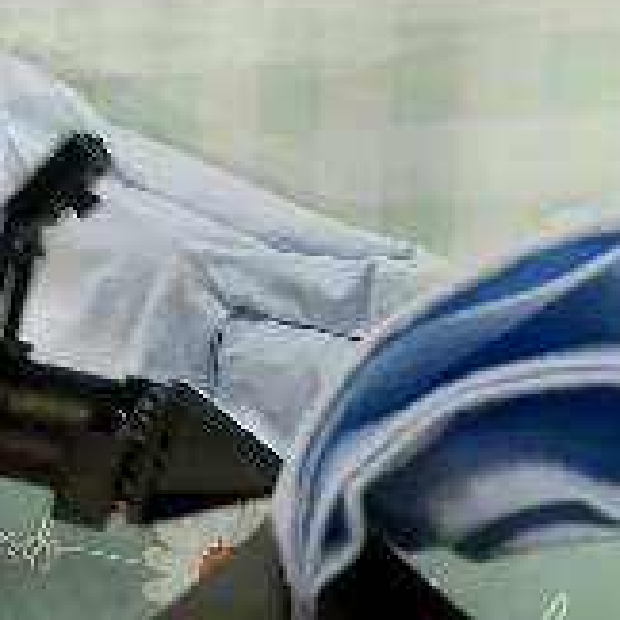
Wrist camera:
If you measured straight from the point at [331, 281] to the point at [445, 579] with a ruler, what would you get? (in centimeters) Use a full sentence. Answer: The vector from the point at [331, 281] to the point at [445, 579] has a length of 16.3 centimeters.
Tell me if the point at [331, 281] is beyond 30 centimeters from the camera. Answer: yes
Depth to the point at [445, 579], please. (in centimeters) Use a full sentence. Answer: From the viewpoint of this photo, the point at [445, 579] is 42.9 centimeters away.
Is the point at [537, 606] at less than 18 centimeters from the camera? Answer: no
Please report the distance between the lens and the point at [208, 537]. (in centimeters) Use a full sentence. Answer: From where the picture was taken, the point at [208, 537] is about 49.2 centimeters away.
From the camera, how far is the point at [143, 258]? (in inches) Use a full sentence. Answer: The range from the camera to the point at [143, 258] is 20.5 inches.
